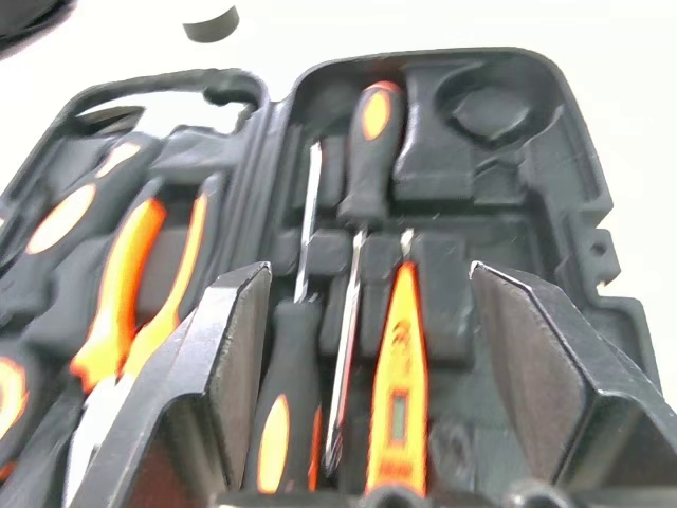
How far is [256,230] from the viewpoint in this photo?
7.04 inches

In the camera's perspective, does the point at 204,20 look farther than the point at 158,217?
Yes

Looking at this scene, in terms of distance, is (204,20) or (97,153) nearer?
(97,153)

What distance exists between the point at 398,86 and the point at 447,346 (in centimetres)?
14.6

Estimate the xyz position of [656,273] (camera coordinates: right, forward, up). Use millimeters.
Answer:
(131, 169, -7)

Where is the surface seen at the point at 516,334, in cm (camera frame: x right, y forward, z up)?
(3.9, 9.1, -1.7)

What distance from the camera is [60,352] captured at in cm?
17.2

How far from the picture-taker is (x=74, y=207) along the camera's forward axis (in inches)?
8.03

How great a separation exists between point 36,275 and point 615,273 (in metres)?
0.238

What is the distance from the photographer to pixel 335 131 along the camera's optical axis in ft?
0.727

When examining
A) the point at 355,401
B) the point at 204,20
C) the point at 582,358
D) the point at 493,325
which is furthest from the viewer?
the point at 204,20

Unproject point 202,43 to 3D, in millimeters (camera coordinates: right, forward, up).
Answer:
(-104, 319, 164)

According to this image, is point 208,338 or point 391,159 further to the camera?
point 391,159

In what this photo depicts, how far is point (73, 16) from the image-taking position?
1.247 feet

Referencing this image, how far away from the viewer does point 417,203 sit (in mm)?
187

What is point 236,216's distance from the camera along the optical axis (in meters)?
0.184

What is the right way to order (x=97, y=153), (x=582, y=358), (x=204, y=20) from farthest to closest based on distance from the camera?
(x=204, y=20), (x=97, y=153), (x=582, y=358)

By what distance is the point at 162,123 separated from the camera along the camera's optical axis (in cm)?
23.6

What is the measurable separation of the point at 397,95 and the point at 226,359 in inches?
7.28

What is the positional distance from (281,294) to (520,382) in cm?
10.4

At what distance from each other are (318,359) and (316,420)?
0.071ft

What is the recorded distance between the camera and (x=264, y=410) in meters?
0.144

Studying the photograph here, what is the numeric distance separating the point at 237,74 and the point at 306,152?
0.072 m
